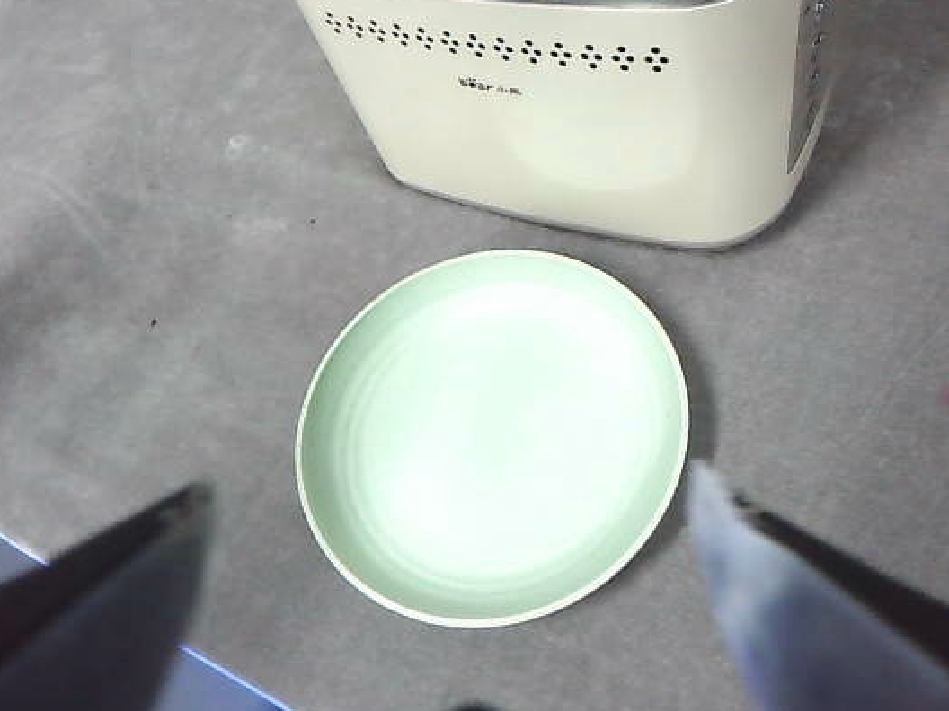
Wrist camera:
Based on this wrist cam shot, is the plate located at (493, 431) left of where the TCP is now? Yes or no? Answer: No
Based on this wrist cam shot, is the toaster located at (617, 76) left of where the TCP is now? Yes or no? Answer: No
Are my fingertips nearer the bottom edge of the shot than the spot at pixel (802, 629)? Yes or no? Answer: No
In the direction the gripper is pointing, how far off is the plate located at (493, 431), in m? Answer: 0.260
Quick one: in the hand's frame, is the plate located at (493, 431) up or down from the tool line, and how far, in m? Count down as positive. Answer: 0.123
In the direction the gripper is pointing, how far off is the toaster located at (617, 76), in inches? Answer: 9.3
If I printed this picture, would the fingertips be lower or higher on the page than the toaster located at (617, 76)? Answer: Lower
